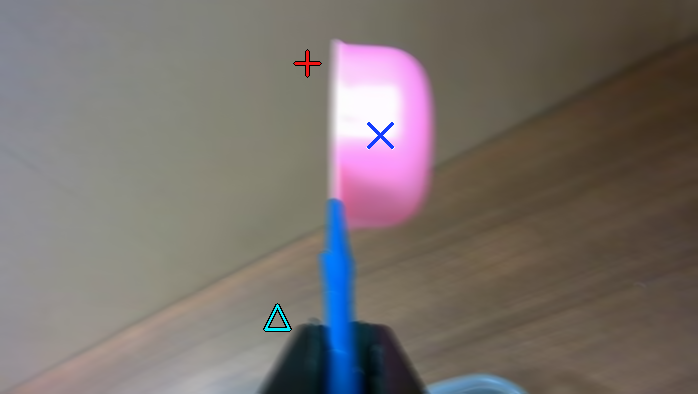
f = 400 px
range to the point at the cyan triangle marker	21.6 inches
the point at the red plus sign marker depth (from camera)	16.5 inches
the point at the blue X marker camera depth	4.9 inches
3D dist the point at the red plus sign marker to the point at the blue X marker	12.7 inches
